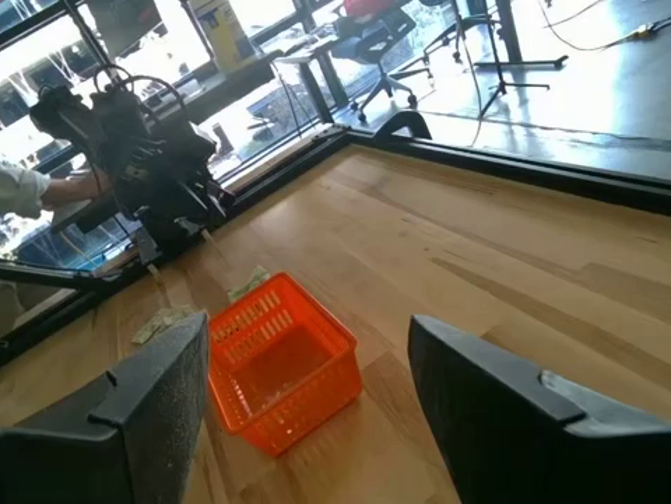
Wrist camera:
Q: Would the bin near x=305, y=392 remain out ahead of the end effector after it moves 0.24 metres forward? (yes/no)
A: no
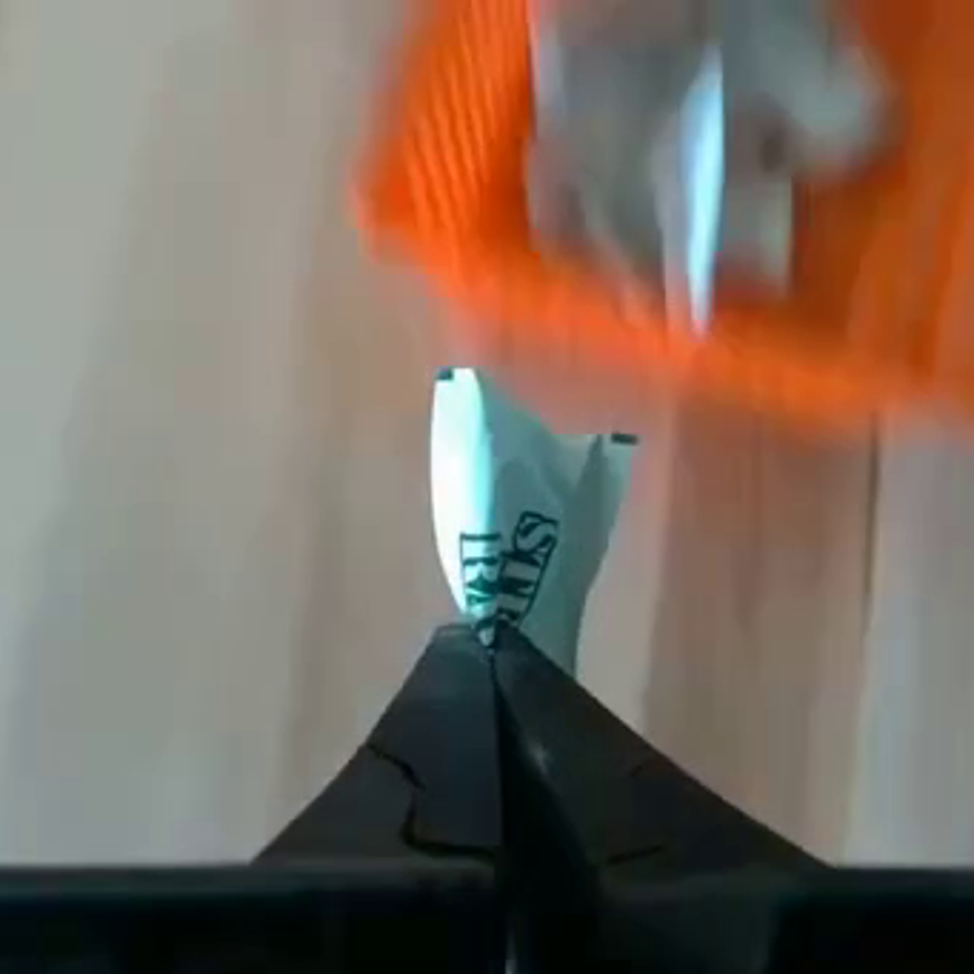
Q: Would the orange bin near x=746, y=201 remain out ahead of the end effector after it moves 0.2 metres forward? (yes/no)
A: no
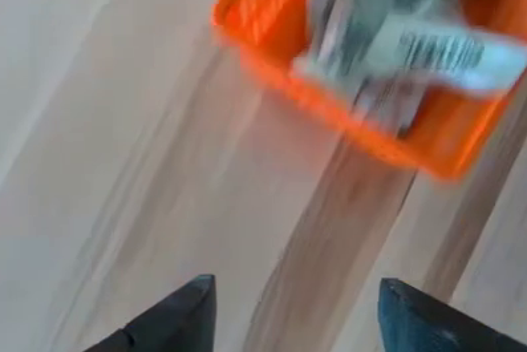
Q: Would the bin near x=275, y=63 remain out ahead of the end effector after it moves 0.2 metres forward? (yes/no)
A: no
